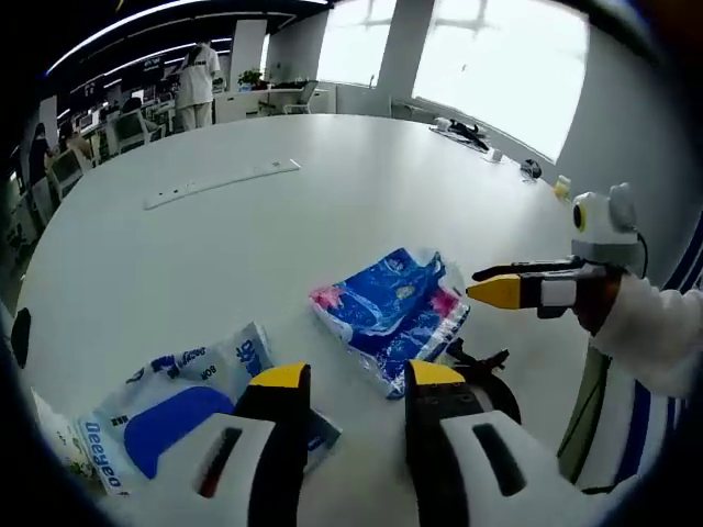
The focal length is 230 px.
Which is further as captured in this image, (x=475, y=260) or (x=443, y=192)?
(x=443, y=192)

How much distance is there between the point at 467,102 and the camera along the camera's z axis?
1.78m

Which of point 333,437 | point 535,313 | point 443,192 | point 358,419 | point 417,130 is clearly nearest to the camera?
point 333,437

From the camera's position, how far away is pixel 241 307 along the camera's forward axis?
182 millimetres

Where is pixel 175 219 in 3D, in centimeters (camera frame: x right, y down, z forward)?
(-25.6, -5.9, 24.7)

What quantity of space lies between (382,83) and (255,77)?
182.5 centimetres

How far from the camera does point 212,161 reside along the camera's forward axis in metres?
0.39

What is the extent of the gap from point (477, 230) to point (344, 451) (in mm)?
367

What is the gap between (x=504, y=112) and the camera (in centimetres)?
152.4

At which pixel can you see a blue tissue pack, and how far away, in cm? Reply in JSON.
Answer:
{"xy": [390, 311], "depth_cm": 18.8}

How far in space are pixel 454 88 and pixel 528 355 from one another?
8.786ft

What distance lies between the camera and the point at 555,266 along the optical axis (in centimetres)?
16.5

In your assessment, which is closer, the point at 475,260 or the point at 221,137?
the point at 475,260

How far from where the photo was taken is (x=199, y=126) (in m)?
1.75

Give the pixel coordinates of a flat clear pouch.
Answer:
(176, 412)

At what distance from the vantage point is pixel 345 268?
0.24m

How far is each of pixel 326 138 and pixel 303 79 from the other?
11.211 feet

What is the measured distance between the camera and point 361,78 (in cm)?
266.9

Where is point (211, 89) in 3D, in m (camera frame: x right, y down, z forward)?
(-1.514, -1.782, 1.530)
